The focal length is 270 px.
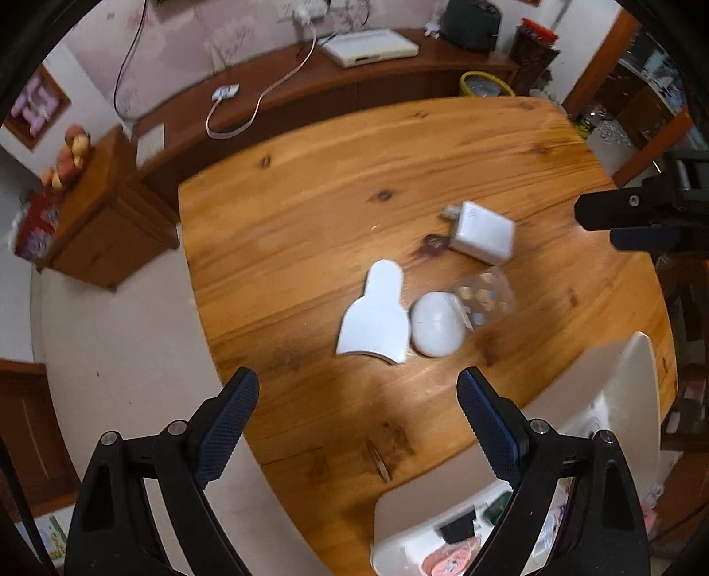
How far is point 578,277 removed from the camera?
0.801 ft

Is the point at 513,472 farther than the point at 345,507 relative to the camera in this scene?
No

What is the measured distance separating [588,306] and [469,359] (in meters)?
0.18

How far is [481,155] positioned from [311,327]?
27.8 centimetres

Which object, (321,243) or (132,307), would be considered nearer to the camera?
(321,243)

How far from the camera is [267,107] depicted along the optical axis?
677mm

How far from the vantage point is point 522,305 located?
23.6cm

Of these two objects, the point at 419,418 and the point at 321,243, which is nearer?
the point at 419,418

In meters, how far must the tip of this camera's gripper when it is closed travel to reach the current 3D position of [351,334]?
0.07

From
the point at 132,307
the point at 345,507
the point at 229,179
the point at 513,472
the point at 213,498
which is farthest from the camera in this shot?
the point at 132,307

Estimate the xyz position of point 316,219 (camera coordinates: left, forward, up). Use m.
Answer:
(0.037, 0.251, 0.074)

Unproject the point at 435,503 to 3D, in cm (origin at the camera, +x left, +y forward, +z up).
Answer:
(-5.4, 14.0, -14.0)

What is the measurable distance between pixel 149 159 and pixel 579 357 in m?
1.14

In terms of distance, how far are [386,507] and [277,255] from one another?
0.24 meters

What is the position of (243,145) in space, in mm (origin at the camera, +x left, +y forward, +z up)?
(389, 788, 529)

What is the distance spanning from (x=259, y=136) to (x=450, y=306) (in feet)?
2.97

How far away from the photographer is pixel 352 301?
235mm

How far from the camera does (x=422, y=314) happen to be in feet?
0.69

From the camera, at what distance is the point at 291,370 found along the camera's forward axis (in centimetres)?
22.2

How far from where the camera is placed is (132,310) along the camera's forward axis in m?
0.88

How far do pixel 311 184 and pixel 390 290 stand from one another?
0.452ft

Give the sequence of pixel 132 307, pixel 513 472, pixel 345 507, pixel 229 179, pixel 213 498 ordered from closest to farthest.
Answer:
pixel 513 472
pixel 345 507
pixel 229 179
pixel 213 498
pixel 132 307

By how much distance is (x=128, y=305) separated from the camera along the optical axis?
88.3 cm

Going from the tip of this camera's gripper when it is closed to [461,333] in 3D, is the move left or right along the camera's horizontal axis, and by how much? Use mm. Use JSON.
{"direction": "right", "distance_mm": 87}

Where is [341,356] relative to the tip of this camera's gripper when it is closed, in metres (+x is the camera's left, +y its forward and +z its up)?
(0.011, 0.094, -0.015)

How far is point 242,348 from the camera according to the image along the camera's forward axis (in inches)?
8.83

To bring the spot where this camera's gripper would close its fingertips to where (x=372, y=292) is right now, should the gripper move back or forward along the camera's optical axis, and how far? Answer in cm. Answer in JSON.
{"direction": "forward", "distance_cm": 8.5}
